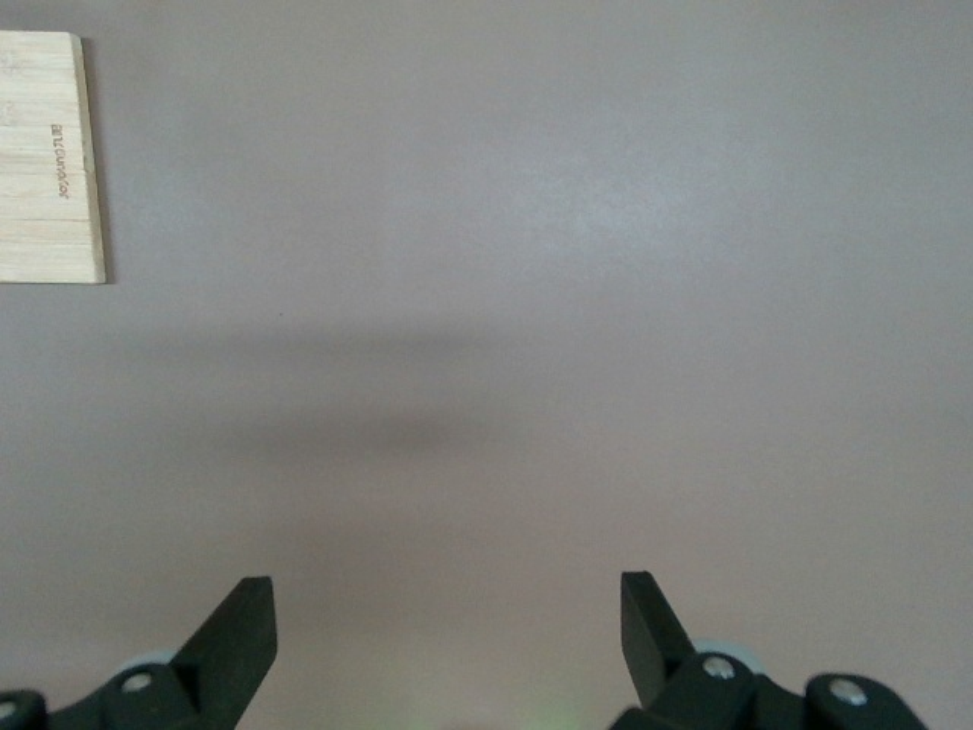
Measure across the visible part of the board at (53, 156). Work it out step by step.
Real span ≈ 23.8 cm
Opposite edges: (53, 32), (53, 283)
Apparent span = 283 − 32 = 251 px
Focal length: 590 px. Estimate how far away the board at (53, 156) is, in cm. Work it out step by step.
Distance = focal length × real span / apparent span = 590 × 23.8 / 251 = 55.9 cm
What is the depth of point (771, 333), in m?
0.606
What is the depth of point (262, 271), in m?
0.610
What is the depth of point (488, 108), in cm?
57.4
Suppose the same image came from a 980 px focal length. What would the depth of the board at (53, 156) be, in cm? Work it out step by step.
Distance = focal length × real span / apparent span = 980 × 23.8 / 251 = 92.9 cm
